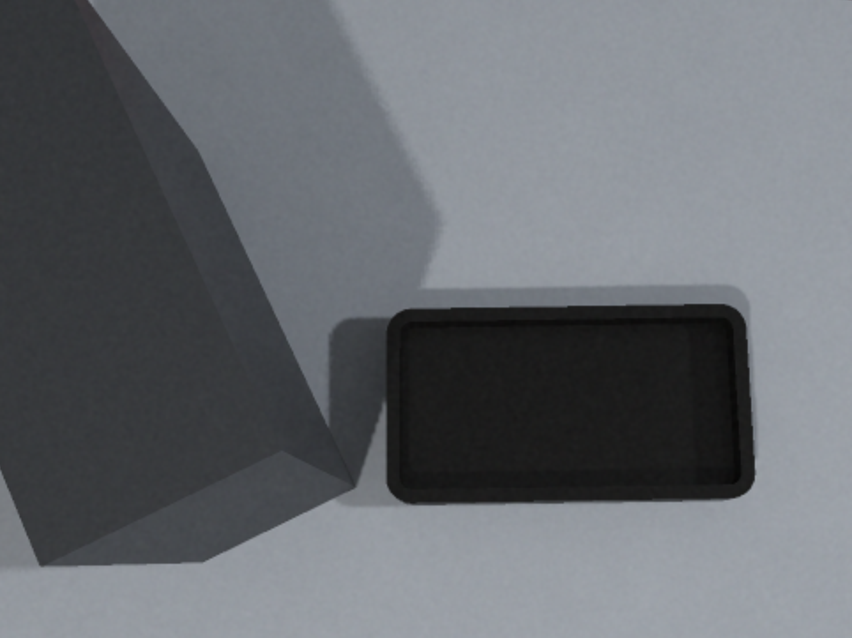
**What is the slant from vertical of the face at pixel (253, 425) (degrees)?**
90 deg

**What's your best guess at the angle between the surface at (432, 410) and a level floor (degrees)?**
0 deg

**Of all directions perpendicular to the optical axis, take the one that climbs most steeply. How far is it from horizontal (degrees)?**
15 deg

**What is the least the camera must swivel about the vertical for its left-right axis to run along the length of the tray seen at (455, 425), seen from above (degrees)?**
0 deg

